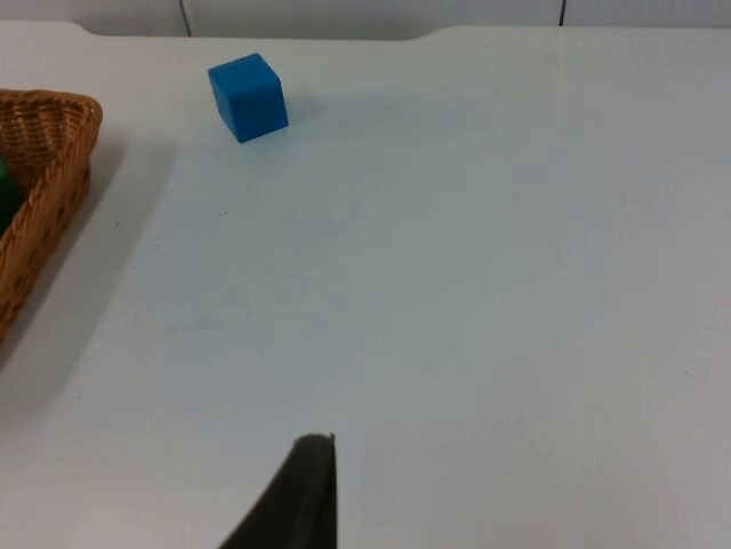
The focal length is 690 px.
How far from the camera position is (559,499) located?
15.59 inches

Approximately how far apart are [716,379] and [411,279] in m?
0.208

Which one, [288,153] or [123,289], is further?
[288,153]

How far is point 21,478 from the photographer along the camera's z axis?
0.427 m

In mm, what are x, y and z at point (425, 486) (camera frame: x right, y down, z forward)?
(35, 112, 406)

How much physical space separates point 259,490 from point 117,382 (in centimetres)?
13.0

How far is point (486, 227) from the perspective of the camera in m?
0.536

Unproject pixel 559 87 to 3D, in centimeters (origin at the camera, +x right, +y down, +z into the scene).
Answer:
(17.8, -19.0, 64.3)

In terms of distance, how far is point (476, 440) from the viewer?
42.2 centimetres

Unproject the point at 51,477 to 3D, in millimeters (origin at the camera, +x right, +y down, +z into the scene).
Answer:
(-189, 111, 427)

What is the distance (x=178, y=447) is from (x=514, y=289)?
250mm

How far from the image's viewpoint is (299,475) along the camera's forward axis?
9.9 cm

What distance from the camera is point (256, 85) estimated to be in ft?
1.941

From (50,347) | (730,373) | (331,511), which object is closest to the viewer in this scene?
(331,511)

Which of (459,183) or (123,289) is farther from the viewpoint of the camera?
(459,183)

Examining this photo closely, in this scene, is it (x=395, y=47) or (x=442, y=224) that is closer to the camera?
(x=442, y=224)

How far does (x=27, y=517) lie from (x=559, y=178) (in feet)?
1.465

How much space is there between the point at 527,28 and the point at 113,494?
57.8cm

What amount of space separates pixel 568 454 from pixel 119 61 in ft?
1.919

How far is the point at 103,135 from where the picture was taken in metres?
0.641

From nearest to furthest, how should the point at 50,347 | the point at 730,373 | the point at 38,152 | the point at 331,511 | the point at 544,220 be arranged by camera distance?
1. the point at 331,511
2. the point at 730,373
3. the point at 50,347
4. the point at 544,220
5. the point at 38,152

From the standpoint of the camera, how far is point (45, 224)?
51.4 cm

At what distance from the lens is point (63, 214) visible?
0.545m
